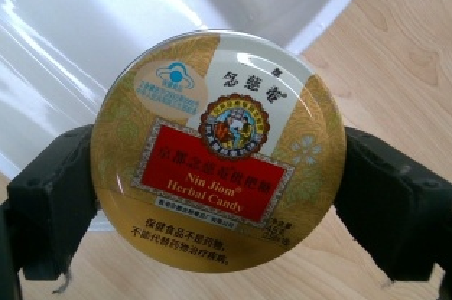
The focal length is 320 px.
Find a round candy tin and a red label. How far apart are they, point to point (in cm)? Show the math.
Round candy tin: at (218, 144), depth ≈ 7.2 cm
Red label: at (233, 186), depth ≈ 7.5 cm
Difference in the image plane ≈ 1.1 cm
Depth difference = 7.5 - 7.2 = 0.3 cm
Total distance = √(difference in the image plane² + depth difference²) = √(1.1² + 0.3²) = 1.1 cm
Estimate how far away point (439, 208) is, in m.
0.062
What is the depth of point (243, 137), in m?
0.072
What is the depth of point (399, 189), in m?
0.066
